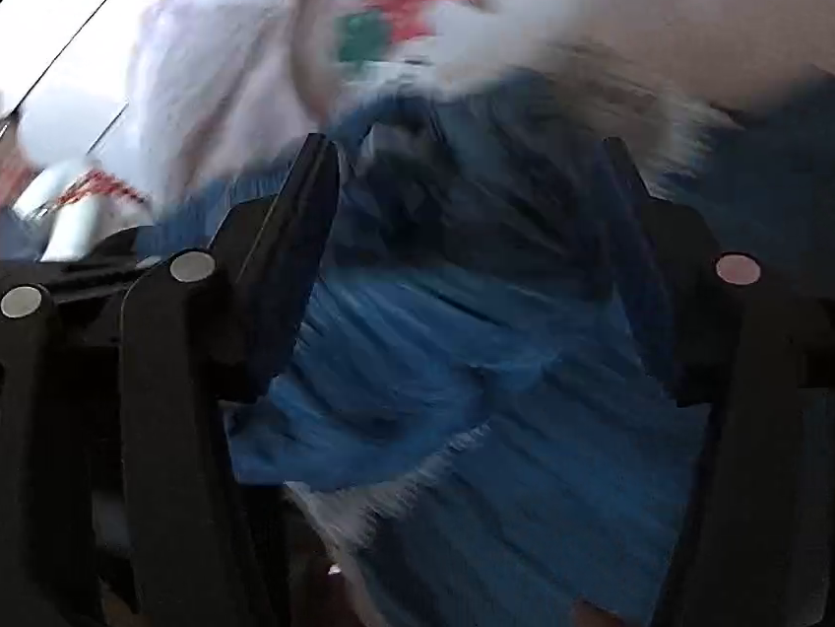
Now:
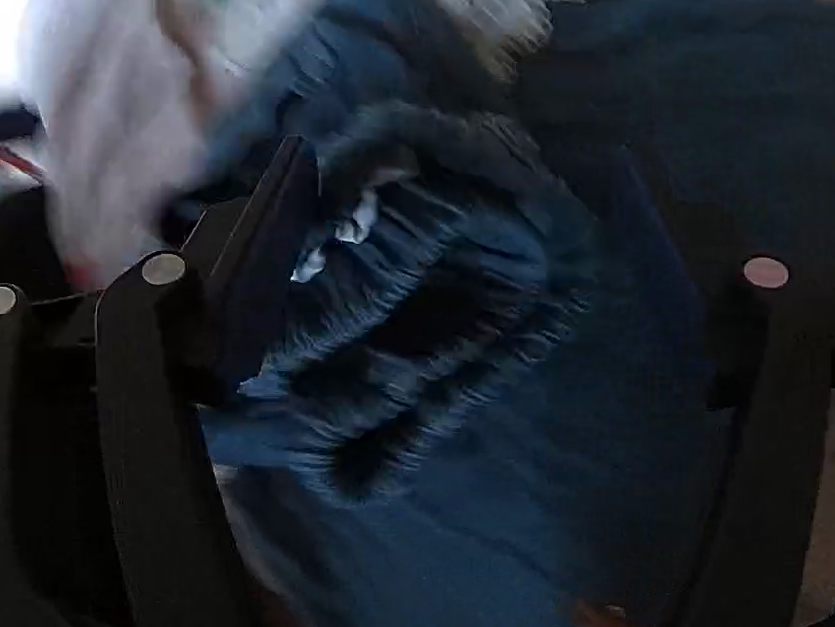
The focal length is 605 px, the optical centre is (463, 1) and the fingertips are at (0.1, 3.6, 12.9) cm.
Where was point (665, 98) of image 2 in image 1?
[801, 231]
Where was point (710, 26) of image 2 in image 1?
out of view
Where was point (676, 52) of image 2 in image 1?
[815, 188]
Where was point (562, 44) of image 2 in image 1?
[717, 171]
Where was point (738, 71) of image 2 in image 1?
out of view
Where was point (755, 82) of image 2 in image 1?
out of view
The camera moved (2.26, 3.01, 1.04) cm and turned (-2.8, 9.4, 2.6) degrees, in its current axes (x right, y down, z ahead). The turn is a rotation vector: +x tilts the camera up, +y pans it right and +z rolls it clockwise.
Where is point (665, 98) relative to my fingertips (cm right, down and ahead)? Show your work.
Match in image 1: (801, 231)
Lens distortion: too large to triangulate
Depth ≈ 16.0 cm
Right of the camera ≈ 5.6 cm
Down from the camera ≈ 2.7 cm
Offset = (right, down, depth) - fingertips = (5.6, 2.7, 16.0) - (0.1, 3.6, 12.9) = (5.5, -0.9, 3.1) cm
Between the fingers? no
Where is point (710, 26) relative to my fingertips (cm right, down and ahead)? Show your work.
Match in image 1: out of view, so can't triangulate
Depth ≈ 16.5 cm
Right of the camera ≈ 7.2 cm
Down from the camera ≈ 0.7 cm
Offset = (right, down, depth) - fingertips = (7.2, 0.7, 16.5) - (0.1, 3.6, 12.9) = (7.1, -2.9, 3.6) cm
Between the fingers? no
